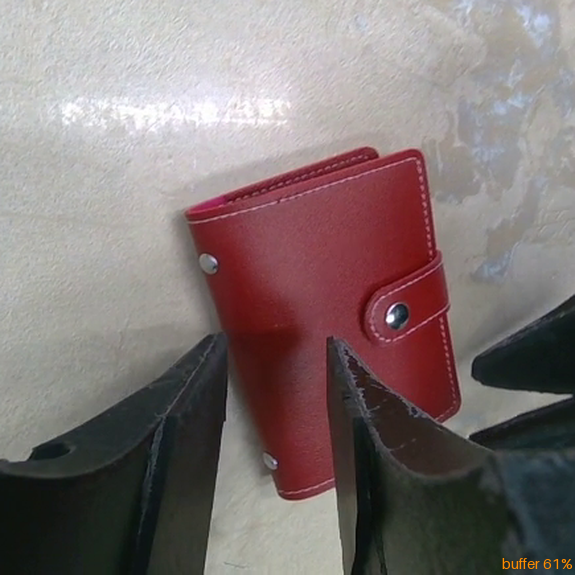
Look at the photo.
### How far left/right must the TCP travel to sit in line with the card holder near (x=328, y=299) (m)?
0.016 to the right

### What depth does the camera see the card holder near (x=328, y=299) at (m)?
0.161

